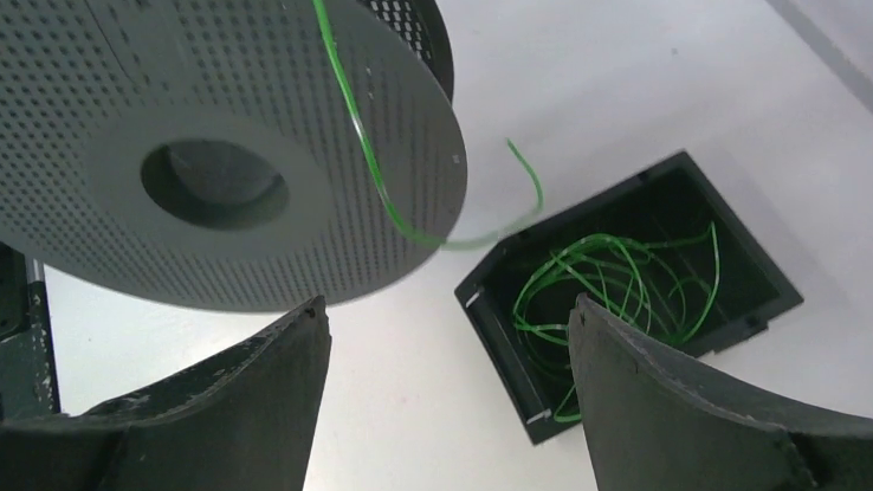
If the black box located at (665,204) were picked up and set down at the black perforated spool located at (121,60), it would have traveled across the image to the left.
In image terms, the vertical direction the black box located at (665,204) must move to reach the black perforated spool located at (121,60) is up.
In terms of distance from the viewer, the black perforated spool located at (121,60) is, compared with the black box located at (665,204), closer.
